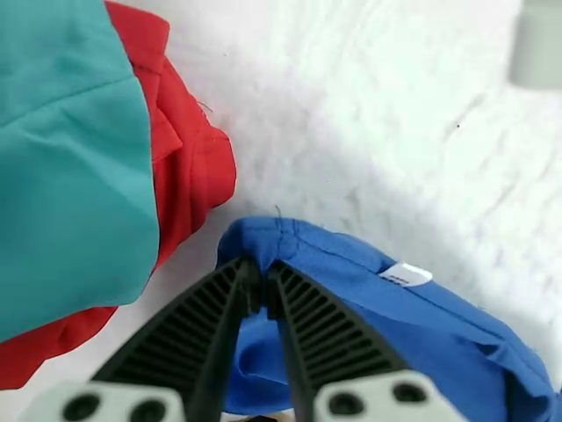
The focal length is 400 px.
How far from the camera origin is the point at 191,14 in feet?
0.536

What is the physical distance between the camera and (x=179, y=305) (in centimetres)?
10.4

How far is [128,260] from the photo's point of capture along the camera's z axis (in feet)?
0.524

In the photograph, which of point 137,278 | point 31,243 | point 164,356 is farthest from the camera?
point 137,278

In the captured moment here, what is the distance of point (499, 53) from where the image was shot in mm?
170

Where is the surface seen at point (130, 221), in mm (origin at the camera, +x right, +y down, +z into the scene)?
(-58, 4, 152)

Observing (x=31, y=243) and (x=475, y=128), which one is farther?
(x=475, y=128)

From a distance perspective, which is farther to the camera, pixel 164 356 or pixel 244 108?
pixel 244 108

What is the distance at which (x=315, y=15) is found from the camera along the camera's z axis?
6.44 inches

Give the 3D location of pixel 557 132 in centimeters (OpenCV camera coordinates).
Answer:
(13.0, -3.7, 18.6)

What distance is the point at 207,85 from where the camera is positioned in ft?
0.577

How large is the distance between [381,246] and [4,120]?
174 millimetres

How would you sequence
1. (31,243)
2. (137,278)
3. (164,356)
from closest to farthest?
(164,356) < (31,243) < (137,278)

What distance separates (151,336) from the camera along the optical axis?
0.092m

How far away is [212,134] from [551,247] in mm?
189

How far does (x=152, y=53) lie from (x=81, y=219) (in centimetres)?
6.2

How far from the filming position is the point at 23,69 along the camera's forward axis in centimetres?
11.1

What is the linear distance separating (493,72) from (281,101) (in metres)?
0.094

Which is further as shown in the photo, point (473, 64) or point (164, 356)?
point (473, 64)

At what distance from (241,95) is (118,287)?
9.7cm

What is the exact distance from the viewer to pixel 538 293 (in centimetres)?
23.0

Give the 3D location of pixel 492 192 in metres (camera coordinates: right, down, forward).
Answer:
(0.106, -0.009, 0.200)

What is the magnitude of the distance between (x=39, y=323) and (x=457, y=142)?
190mm
